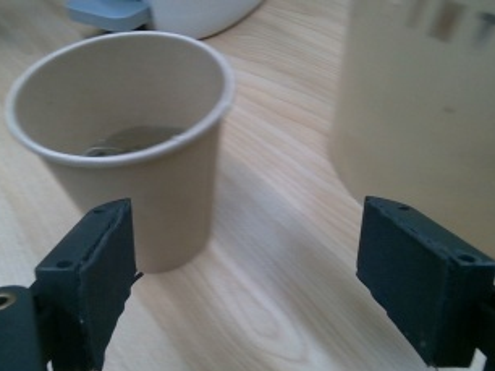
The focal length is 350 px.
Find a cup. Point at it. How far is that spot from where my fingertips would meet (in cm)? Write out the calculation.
Where the fingertips would meet: at (245, 214), depth ≈ 11.2 cm
Cup: at (118, 146), depth ≈ 15.7 cm
Forward = object depth − fingertip depth = 15.7 − 11.2 = 4.5 cm
Right of the fingertips ≈ -5.3 cm
Down from the fingertips ≈ -2.8 cm
Straight-line distance = √(forward² + right² + down²) = √(4.5² + (-5.3)² + (-2.8)²) = 7.5 cm
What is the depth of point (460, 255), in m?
0.066
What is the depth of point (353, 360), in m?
0.137
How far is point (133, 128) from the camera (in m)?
0.161
